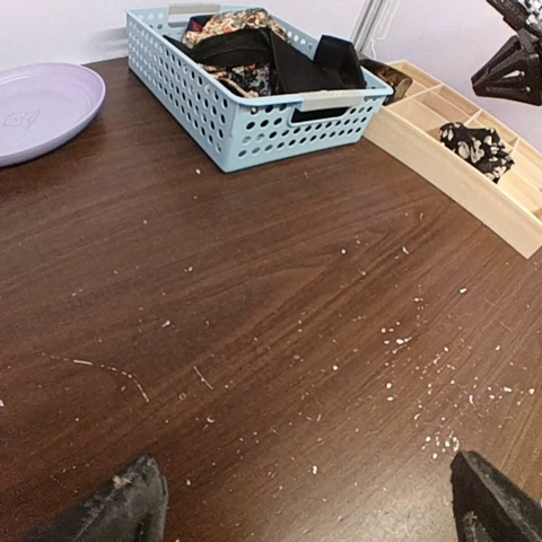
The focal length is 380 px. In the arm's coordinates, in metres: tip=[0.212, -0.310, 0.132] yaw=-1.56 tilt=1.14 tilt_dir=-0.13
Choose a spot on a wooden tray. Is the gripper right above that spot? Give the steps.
Wooden tray: pixel (515, 208)
Spot straight below the gripper: (243, 509)
Offset right in the picture ≈ 0.272 m
Offset up in the picture ≈ 0.296 m
Picture right, in the arm's axes = (cos(yaw), sin(yaw)) = (cos(-1.56), sin(-1.56)) = (0.011, -1.000)
Picture up, in the arm's axes = (-sin(yaw), cos(yaw)) = (1.000, 0.011)
Move = offset right * picture right + offset up * picture up = 0.272 * (0.011, -1.000) + 0.296 * (1.000, 0.011) = (0.299, -0.269) m
Goal = tip + move = (0.212, -0.310) + (0.299, -0.269) = (0.511, -0.579) m
Distance to move = sqrt(0.299^2 + (-0.269)^2) = 0.402 m
Lined up (within 0.02 m)? 0.402 >= 0.02, so no
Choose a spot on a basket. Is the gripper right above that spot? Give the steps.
Basket: pixel (244, 132)
Spot straight below the gripper: (243, 509)
Offset right in the picture ≈ -0.038 m
Offset up in the picture ≈ 0.270 m
Picture right, in the arm's axes = (cos(yaw), sin(yaw)) = (cos(-1.56), sin(-1.56)) = (0.011, -1.000)
Picture up, in the arm's axes = (-sin(yaw), cos(yaw)) = (1.000, 0.011)
Move = offset right * picture right + offset up * picture up = -0.038 * (0.011, -1.000) + 0.270 * (1.000, 0.011) = (0.270, 0.041) m
Goal = tip + move = (0.212, -0.310) + (0.270, 0.041) = (0.482, -0.269) m
Distance to move = sqrt(0.270^2 + 0.041^2) = 0.273 m
Lined up (within 0.02 m)? 0.273 >= 0.02, so no
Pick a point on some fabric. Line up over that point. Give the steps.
Fabric: pixel (480, 146)
Spot straight below the gripper: (243, 509)
Offset right in the picture ≈ 0.224 m
Offset up in the picture ≈ 0.358 m
Picture right, in the arm's axes = (cos(yaw), sin(yaw)) = (cos(-1.56), sin(-1.56)) = (0.011, -1.000)
Picture up, in the arm's axes = (-sin(yaw), cos(yaw)) = (1.000, 0.011)
Move = offset right * picture right + offset up * picture up = 0.224 * (0.011, -1.000) + 0.358 * (1.000, 0.011) = (0.360, -0.220) m
Goal = tip + move = (0.212, -0.310) + (0.360, -0.220) = (0.572, -0.530) m
Distance to move = sqrt(0.360^2 + (-0.220)^2) = 0.422 m
Lined up to begin with (within 0.02 m)? 0.422 >= 0.02, so no
